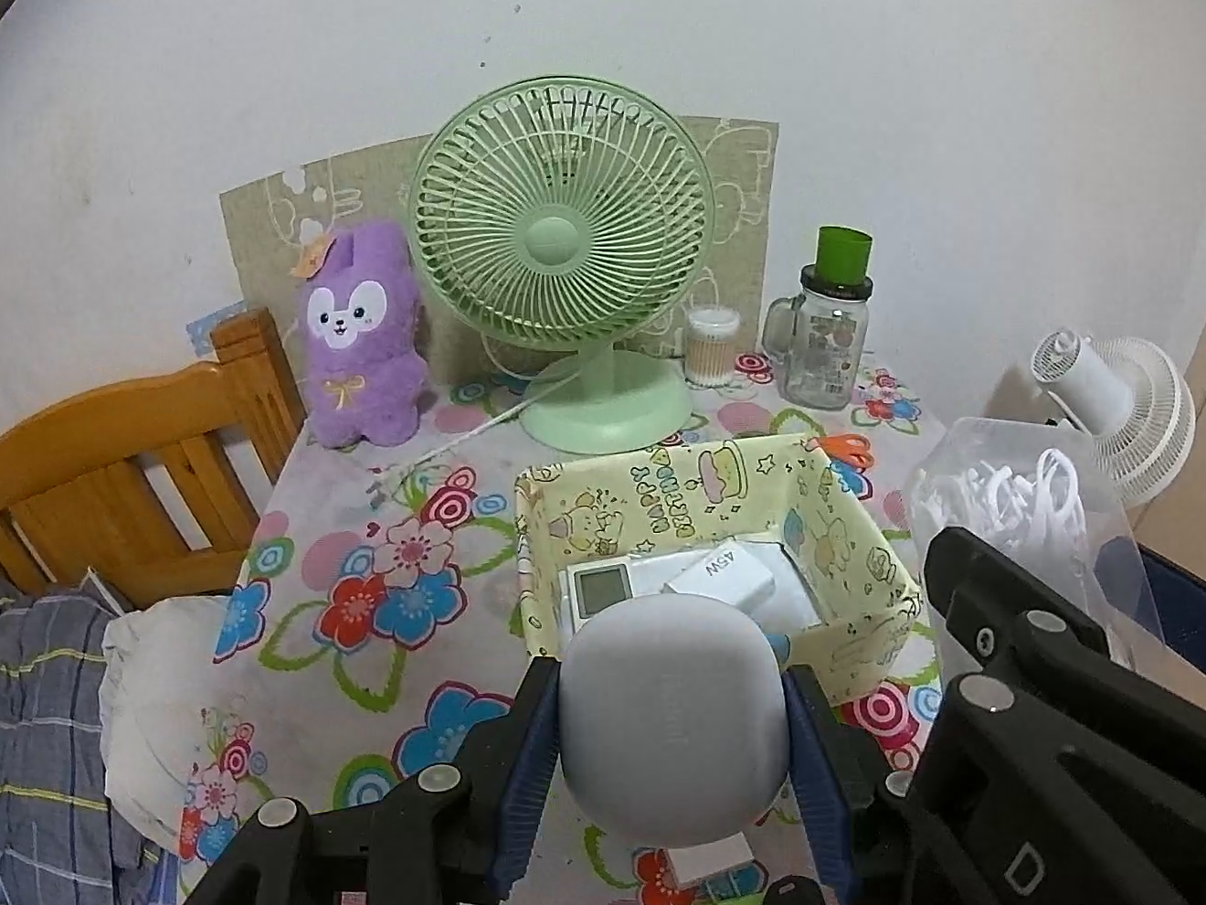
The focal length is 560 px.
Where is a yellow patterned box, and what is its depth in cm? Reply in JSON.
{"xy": [661, 488], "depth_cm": 36.2}
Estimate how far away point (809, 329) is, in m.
0.516
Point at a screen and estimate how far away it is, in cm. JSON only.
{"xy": [601, 588], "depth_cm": 36.0}
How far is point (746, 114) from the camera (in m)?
0.464
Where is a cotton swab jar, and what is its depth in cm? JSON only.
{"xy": [712, 345], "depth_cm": 56.4}
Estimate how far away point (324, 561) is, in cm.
40.4
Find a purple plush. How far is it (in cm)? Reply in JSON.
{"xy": [358, 337], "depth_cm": 44.9}
